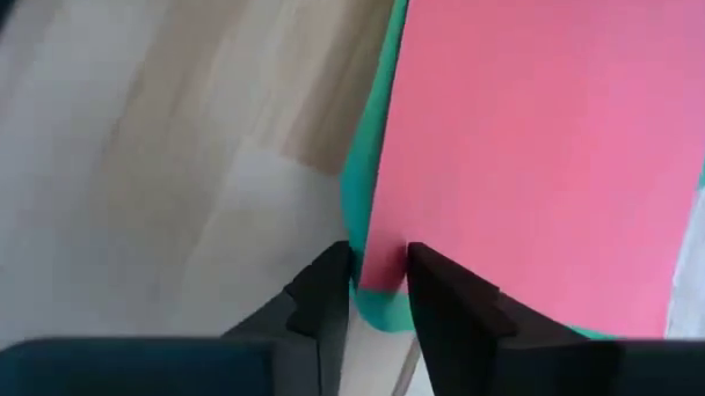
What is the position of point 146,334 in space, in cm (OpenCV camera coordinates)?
(-5.2, 3.4, 9.3)

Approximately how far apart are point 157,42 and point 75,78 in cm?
1.9

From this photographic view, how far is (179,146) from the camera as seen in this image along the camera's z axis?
0.094 m

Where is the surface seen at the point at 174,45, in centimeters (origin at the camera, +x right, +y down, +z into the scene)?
(-4.4, -3.7, 9.1)

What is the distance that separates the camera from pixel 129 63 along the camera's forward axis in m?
0.087

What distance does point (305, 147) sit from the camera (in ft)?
0.357

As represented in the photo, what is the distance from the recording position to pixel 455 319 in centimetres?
7.2

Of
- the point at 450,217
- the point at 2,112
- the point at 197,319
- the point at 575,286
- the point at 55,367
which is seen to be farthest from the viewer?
the point at 575,286

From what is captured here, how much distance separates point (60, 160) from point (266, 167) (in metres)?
0.046

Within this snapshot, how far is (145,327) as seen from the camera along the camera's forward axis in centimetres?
9.3

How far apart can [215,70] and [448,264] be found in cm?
7.5

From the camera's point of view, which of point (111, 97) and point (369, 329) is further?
point (369, 329)

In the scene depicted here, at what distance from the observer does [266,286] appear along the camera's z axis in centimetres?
10.7

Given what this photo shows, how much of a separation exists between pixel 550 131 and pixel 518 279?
0.058 m

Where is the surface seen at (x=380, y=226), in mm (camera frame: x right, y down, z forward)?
(8, 8, 111)

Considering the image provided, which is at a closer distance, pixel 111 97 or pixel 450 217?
pixel 111 97

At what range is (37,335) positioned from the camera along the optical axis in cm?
8.3

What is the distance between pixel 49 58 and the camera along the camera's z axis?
0.080m

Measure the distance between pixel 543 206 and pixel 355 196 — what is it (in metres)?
0.079

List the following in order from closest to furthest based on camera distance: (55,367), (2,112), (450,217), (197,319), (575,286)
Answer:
(55,367)
(2,112)
(197,319)
(450,217)
(575,286)

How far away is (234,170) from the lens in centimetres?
10.0

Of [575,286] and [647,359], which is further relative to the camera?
[575,286]
